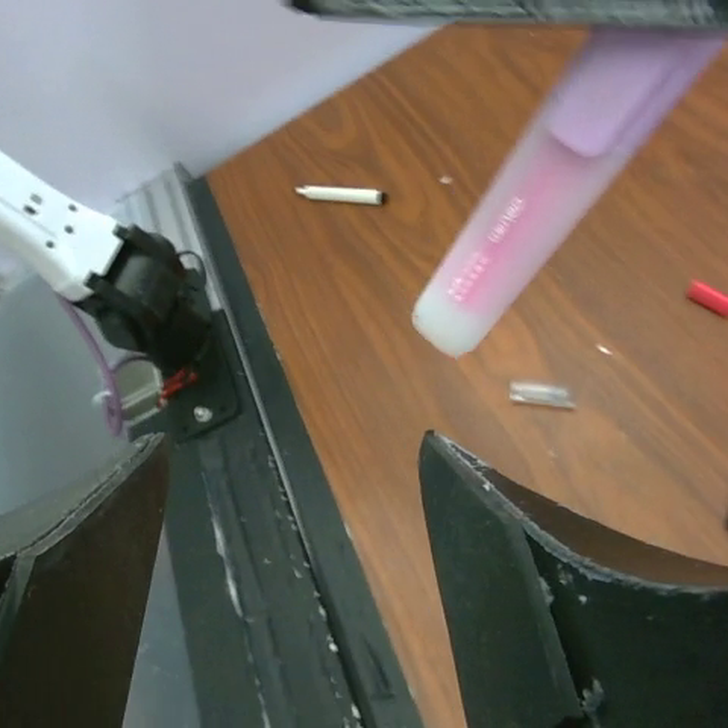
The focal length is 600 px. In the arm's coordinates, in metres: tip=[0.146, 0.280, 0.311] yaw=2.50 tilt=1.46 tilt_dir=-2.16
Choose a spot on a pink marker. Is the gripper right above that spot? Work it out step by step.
Pink marker: pixel (627, 76)
Where the gripper would land: (480, 633)
Gap right in the image: about 0.090 m
Gap up in the image: about 0.051 m
Image right, in the arm's axes = (cos(yaw), sin(yaw)) = (cos(2.50), sin(2.50)) = (-0.801, 0.598)
Image up, in the arm's axes = (-sin(yaw), cos(yaw)) = (-0.598, -0.801)
Move = gap right * image right + gap up * image up = 0.090 * (-0.801, 0.598) + 0.051 * (-0.598, -0.801) = (-0.103, 0.013) m
New position = tip + move = (0.146, 0.280) + (-0.103, 0.013) = (0.043, 0.293) m
Distance to move = sqrt((-0.103)^2 + 0.013^2) = 0.104 m
Lined up (within 0.02 m)? 0.104 >= 0.02, so no
